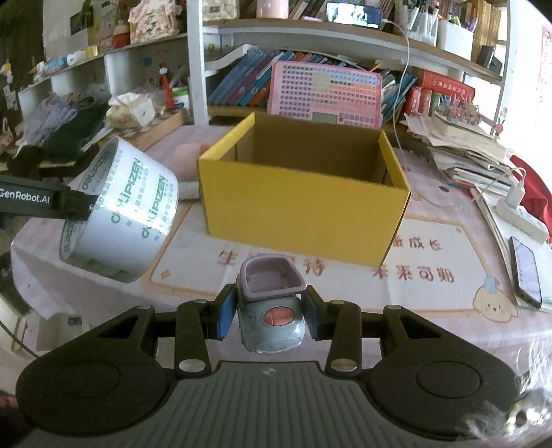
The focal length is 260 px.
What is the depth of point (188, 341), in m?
0.07
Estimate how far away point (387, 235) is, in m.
0.28
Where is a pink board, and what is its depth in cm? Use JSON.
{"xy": [326, 93], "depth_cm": 63.7}
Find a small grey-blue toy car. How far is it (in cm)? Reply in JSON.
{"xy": [272, 310], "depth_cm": 12.1}
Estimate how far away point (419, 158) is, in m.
0.62
